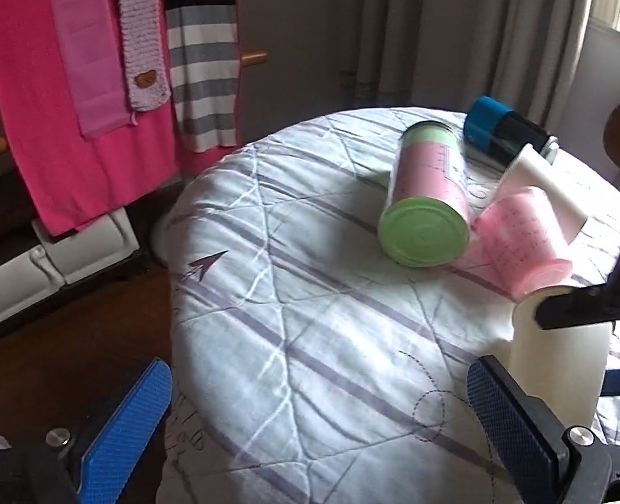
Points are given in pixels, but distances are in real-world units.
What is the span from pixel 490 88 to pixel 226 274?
94.8 cm

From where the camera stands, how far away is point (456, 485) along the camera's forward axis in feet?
0.52

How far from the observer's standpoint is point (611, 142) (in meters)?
0.61

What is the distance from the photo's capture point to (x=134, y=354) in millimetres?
987

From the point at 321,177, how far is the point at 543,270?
0.723 ft

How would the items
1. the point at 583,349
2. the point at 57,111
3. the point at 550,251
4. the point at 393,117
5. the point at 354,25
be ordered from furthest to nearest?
the point at 354,25 → the point at 57,111 → the point at 393,117 → the point at 550,251 → the point at 583,349

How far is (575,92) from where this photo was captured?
70.8cm

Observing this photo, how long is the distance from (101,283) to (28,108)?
660 millimetres

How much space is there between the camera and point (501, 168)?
1.267 ft

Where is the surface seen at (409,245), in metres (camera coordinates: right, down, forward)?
(0.073, -0.005, 0.262)

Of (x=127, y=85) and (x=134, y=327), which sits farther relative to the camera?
(x=134, y=327)

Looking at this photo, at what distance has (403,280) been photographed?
0.866 feet

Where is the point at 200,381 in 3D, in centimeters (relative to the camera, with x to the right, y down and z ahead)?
(-6.7, 7.9, 20.7)

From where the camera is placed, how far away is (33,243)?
88.0 centimetres

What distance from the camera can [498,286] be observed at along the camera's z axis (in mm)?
260

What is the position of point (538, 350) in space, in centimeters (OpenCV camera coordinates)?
(12.4, 5.4, 16.6)

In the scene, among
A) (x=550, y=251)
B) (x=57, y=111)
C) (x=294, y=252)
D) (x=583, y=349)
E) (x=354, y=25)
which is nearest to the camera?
(x=583, y=349)

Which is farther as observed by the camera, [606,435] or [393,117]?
[393,117]

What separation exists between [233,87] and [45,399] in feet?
3.61

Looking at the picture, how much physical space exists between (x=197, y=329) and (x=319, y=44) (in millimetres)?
1364

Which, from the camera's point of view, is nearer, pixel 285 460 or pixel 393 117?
pixel 285 460

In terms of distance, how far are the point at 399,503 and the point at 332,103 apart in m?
1.52

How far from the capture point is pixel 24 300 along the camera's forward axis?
3.063 feet
